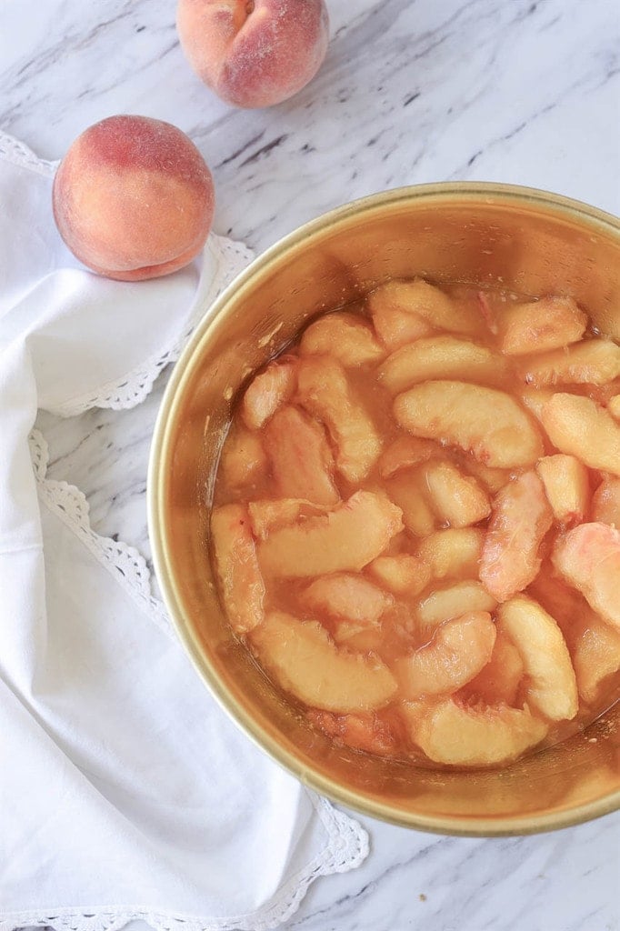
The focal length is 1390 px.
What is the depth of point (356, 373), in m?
0.628
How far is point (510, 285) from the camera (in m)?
0.645
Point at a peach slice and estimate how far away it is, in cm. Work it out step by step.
Pixel: (320, 666)
Endpoints: (254, 631), (387, 700)
Size in pixels = sqrt((387 - 254)**2 + (700 - 631)**2) = 150 px
True size ~ 6.5 cm
Distance = focal length * true size / size in pixels = 1390 * 6.5 / 150 = 60.2 cm
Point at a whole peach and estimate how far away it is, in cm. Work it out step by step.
Pixel: (134, 197)
Endpoints: (105, 119), (162, 274)
Size in pixels = sqrt((162 - 105)**2 + (274 - 119)**2) = 165 px
True size ~ 7.4 cm
Distance = focal length * true size / size in pixels = 1390 * 7.4 / 165 = 62.3 cm
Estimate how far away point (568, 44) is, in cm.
67.6
